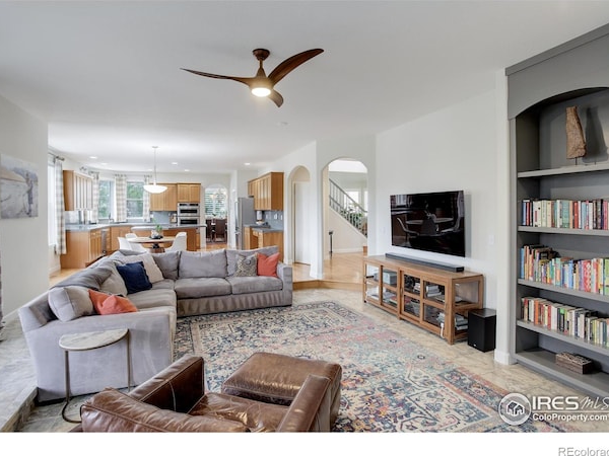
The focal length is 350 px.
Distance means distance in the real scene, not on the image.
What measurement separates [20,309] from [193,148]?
515cm

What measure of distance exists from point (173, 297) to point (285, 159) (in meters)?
5.04

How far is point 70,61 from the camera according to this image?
9.80ft

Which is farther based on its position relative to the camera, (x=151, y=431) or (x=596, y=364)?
(x=596, y=364)

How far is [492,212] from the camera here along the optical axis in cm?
387

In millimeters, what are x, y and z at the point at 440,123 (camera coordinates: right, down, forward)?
(1764, -1370, 4595)

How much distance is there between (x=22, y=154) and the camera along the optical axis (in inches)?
176

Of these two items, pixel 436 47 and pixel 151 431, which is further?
pixel 436 47

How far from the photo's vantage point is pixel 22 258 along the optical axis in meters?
4.48

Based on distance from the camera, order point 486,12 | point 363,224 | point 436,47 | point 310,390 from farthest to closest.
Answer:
1. point 363,224
2. point 436,47
3. point 486,12
4. point 310,390

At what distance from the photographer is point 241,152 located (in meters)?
7.82

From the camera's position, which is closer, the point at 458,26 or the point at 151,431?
the point at 151,431

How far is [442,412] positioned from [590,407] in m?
1.11

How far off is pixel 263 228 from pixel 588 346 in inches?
283

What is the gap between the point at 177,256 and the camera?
5259mm

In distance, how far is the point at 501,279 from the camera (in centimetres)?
334

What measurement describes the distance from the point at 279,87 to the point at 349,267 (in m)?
4.79

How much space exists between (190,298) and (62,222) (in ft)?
15.7

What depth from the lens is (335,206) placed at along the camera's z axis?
1048 cm

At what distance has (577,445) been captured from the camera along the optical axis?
1.32 m

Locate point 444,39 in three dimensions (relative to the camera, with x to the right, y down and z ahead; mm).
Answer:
(1050, -1427, 2656)

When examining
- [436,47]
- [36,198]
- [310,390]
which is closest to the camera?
[310,390]

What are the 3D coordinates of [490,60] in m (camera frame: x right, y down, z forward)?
(1.61, -1.45, 3.05)
